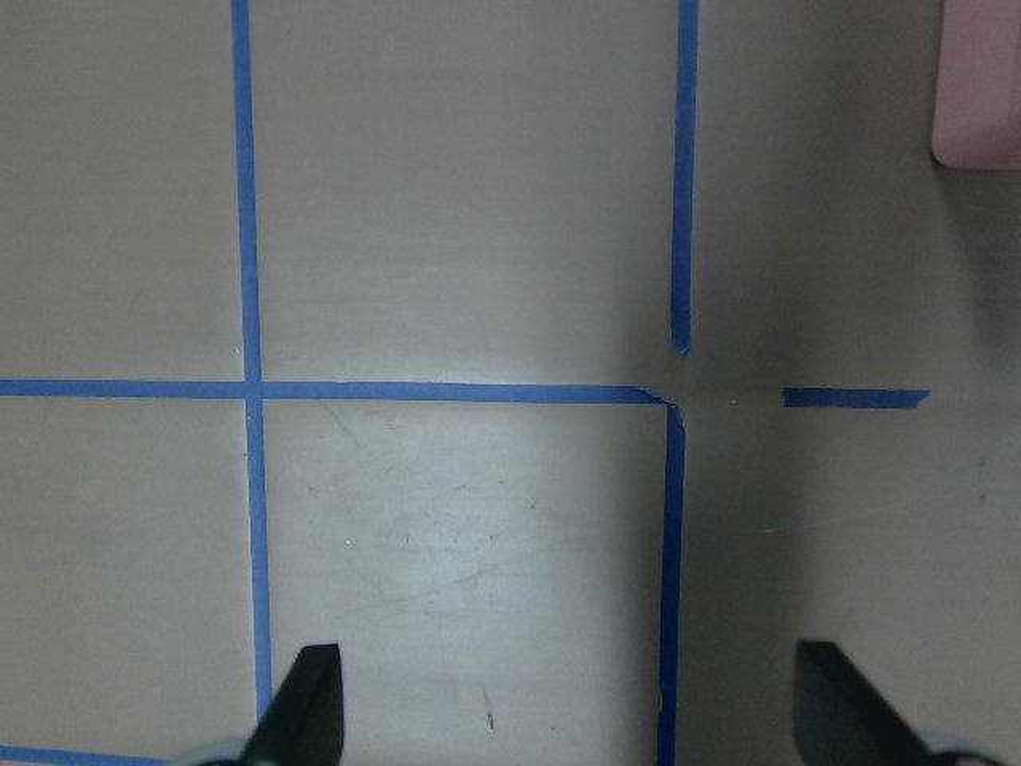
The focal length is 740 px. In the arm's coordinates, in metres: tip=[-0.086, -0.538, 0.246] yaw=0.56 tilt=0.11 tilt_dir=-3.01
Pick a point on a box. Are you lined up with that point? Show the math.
Box: pixel (981, 96)
Where the gripper would land: (585, 457)
Error right in the image ~ 0.176 m
Error up in the image ~ 0.168 m
Image right, in the arm's axes = (cos(yaw), sin(yaw)) = (cos(0.56), sin(0.56)) = (0.847, 0.531)
Image up, in the arm's axes = (-sin(yaw), cos(yaw)) = (-0.531, 0.847)
Move = error right * image right + error up * image up = 0.176 * (0.847, 0.531) + 0.168 * (-0.531, 0.847) = (0.060, 0.236) m
Target = tip + move = (-0.086, -0.538) + (0.060, 0.236) = (-0.026, -0.302) m
Distance to move = sqrt(0.060**2 + 0.236**2) = 0.244 m
Lined up (within 0.02 m)? 0.244 >= 0.02, so no
